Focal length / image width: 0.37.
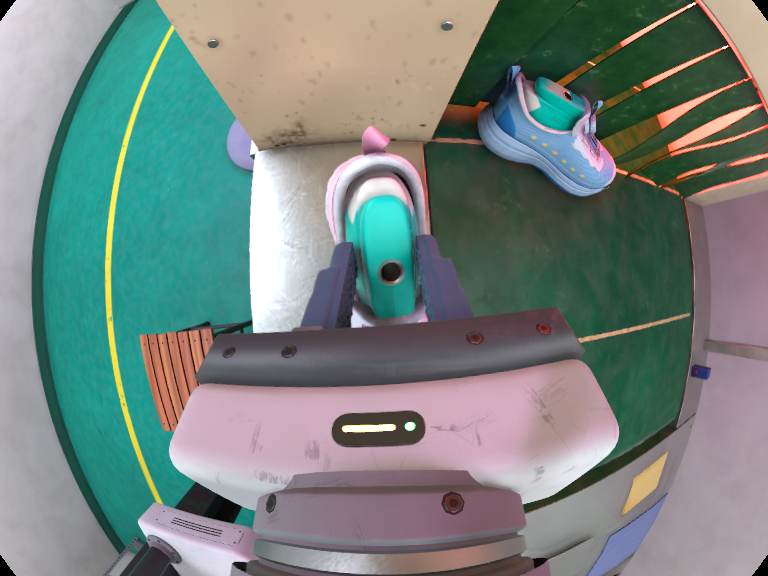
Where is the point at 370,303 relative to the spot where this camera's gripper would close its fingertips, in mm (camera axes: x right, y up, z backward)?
(-9, -29, -3)

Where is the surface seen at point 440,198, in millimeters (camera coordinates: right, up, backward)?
(74, 118, -353)

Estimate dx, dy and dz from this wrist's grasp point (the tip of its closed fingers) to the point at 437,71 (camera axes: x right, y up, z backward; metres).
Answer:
(0.048, 0.178, -0.039)

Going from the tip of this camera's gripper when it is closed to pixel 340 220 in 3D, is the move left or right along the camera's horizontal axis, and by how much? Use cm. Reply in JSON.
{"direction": "left", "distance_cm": 2.9}

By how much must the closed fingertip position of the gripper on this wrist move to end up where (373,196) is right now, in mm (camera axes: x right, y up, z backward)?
(-7, 30, 14)

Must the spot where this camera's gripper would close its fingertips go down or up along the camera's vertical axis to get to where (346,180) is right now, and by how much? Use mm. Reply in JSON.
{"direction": "up", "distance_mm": 39}

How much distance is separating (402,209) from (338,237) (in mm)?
61

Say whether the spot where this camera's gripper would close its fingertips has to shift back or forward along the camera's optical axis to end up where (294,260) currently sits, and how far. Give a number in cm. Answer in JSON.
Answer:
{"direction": "forward", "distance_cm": 16.8}

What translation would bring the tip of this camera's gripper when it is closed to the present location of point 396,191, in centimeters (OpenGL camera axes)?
(0.6, 3.3, 1.4)

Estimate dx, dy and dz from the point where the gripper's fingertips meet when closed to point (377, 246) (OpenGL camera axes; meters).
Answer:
(-0.004, 0.001, 0.019)

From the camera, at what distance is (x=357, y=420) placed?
0.176 ft

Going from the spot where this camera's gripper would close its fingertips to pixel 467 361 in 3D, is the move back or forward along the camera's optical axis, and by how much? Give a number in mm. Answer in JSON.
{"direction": "back", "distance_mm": 98}

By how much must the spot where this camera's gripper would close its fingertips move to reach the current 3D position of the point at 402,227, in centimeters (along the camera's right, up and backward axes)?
(0.8, 1.0, 2.2)

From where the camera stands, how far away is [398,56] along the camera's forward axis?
0.182 meters

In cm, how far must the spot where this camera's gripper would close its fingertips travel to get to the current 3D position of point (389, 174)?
5.0

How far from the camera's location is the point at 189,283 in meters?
1.074

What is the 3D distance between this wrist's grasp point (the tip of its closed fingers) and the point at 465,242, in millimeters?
223

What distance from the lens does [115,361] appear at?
1.025m

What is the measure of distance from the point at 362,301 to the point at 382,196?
0.286 feet

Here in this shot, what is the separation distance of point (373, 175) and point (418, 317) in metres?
0.086
